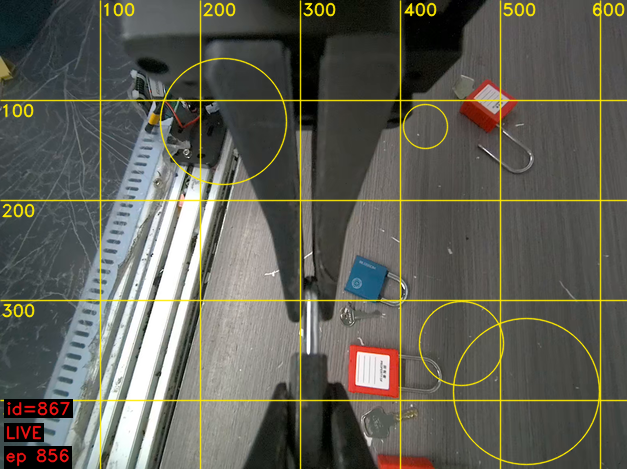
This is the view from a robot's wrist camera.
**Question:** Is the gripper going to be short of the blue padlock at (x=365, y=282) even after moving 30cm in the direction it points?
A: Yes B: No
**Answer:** B

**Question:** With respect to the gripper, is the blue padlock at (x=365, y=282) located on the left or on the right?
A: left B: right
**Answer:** B

